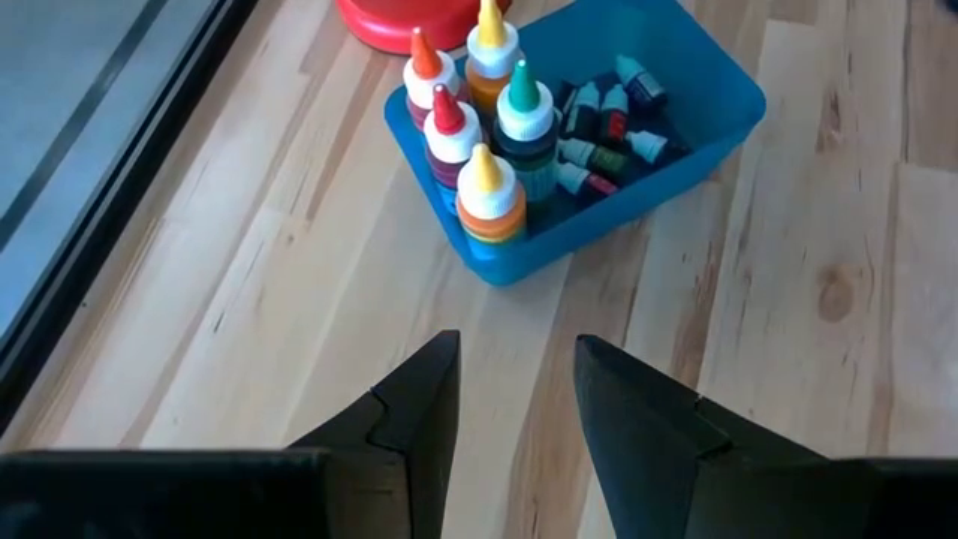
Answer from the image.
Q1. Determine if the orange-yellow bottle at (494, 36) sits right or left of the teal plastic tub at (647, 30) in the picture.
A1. left

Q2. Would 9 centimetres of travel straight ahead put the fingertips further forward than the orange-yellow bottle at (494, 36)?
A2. no

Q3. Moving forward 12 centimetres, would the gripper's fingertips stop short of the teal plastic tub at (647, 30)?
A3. yes

